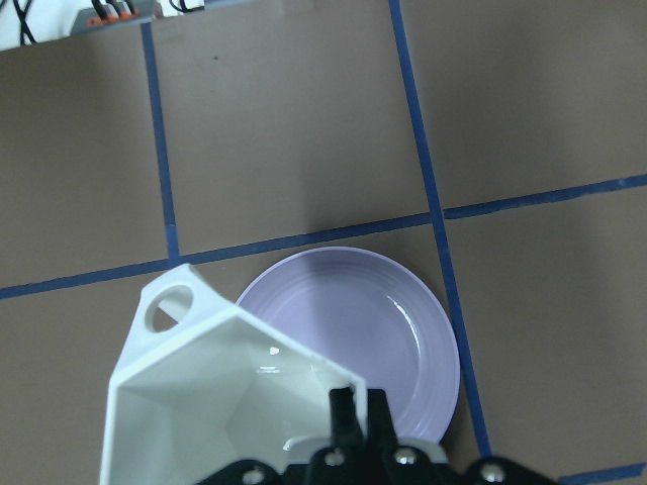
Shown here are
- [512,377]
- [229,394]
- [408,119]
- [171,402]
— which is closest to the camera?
[171,402]

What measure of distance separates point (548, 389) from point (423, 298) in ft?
0.437

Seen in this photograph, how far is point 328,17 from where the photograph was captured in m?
0.443

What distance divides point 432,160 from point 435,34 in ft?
0.396

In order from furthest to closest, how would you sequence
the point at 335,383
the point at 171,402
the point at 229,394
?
1. the point at 229,394
2. the point at 171,402
3. the point at 335,383

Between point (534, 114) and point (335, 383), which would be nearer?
point (335, 383)

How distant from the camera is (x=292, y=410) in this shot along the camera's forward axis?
0.723ft

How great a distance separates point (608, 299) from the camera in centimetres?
40.5

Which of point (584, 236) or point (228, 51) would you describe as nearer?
point (584, 236)

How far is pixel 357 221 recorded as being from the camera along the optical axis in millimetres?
420

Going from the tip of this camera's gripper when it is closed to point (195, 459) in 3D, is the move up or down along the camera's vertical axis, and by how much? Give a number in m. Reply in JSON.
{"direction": "down", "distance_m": 0.034}

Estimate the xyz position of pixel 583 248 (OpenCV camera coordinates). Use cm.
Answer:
(22.5, 0.6, 41.0)

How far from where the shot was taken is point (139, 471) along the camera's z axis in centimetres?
16.2

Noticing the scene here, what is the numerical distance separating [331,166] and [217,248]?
0.415ft

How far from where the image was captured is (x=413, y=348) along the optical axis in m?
0.401

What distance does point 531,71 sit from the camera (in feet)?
1.407

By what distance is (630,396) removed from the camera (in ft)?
1.296

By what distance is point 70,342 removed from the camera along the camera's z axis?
0.418 metres

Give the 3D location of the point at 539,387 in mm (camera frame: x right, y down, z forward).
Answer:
(181, 125, 399)

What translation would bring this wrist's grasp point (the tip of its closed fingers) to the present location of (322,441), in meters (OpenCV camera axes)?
(-0.014, 0.025, 0.035)

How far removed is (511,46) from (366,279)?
25.5cm

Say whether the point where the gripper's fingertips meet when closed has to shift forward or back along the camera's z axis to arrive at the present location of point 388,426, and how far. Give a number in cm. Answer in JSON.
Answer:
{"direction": "back", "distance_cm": 2.9}

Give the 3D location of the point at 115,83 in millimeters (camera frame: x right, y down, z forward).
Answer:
(-202, -151, 444)

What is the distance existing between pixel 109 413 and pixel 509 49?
0.434 metres

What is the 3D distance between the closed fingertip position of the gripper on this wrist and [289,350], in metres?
0.046

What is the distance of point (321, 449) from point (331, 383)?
0.066 metres
